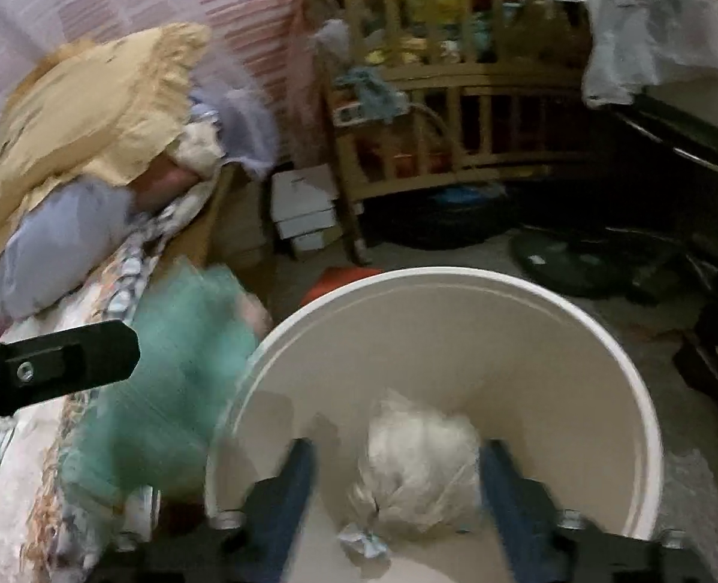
**Which is nearer in depth, point (326, 59) or point (257, 76)?**
Point (326, 59).

**What's the distance to point (269, 503) from the camera position? Round it.**
Roughly 3 inches.

**In three-dimensional space, how far apart are point (257, 76) and point (380, 50)? Round it.**
Roughly 30 inches.

**So how far away from us is point (591, 237) in this picture? Round it.**
Roughly 38 inches.

